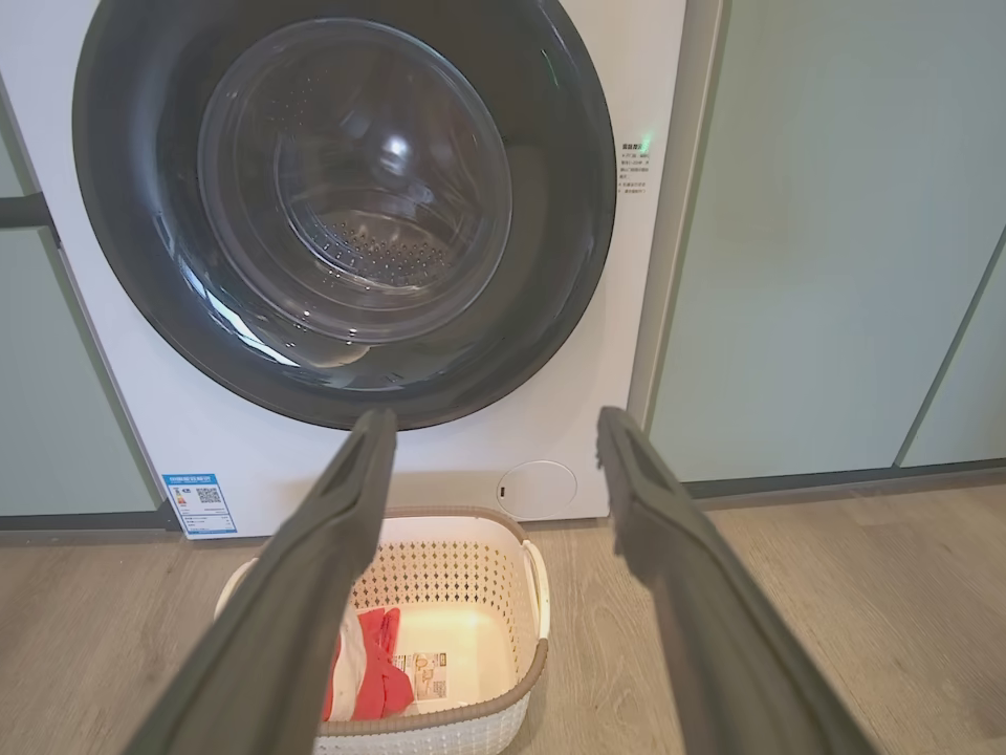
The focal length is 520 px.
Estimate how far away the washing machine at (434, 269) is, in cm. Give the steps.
True size ≈ 58.4 cm
Endpoints: (68, 269), (646, 269)
Apparent size = 646 − 68 = 578 px
Depth = focal length × true size / apparent size = 520 × 58.4 / 578 = 52.5 cm
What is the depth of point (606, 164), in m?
0.456
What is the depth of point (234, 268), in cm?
52.7
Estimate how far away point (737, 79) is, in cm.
47.6
